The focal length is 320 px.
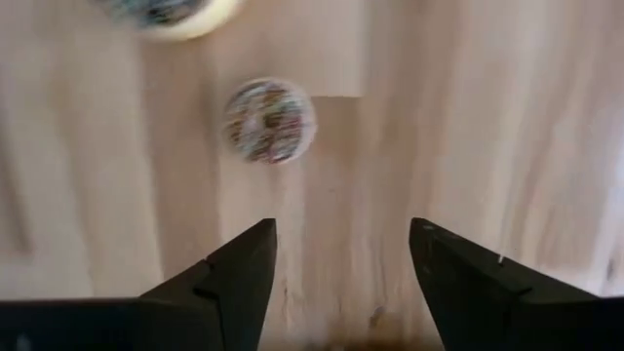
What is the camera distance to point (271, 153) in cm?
17.7

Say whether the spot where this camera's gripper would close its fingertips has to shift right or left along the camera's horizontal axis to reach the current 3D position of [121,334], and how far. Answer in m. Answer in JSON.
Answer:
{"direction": "left", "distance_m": 0.033}

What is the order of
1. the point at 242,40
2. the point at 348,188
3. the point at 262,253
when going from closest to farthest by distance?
the point at 262,253 → the point at 242,40 → the point at 348,188

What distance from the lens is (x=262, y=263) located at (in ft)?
0.282

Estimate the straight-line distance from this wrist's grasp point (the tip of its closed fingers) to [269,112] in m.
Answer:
0.091

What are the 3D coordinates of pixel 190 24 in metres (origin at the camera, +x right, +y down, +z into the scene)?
(-0.062, -0.074, 0.154)

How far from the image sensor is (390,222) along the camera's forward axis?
203mm

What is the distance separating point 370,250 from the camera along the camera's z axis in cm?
20.8

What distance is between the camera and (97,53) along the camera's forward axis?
0.588 ft

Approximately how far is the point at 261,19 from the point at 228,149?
0.076m

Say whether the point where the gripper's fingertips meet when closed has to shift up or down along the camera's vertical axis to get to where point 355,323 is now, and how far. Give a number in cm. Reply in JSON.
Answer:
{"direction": "down", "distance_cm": 8.4}

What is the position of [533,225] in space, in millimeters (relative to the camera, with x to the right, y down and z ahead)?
(138, 31, 202)

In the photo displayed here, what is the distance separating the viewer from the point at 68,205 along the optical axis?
0.203m

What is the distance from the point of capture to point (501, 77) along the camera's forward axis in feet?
0.588

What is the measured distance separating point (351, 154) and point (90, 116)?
0.158 m

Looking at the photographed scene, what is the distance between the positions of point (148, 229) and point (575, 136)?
0.271 meters

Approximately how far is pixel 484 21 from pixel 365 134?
0.088 meters

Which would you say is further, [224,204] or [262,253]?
[224,204]

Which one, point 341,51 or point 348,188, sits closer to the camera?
point 341,51

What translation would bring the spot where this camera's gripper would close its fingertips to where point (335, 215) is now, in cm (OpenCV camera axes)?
(0.1, 0.6, 9.3)

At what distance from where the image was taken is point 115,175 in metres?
0.198

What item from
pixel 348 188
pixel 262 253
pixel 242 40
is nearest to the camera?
pixel 262 253

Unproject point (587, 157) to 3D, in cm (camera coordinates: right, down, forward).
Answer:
(16.3, -1.2, 19.1)

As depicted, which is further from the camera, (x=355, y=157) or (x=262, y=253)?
(x=355, y=157)

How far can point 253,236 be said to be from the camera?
89mm

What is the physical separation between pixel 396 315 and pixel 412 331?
0.018 meters
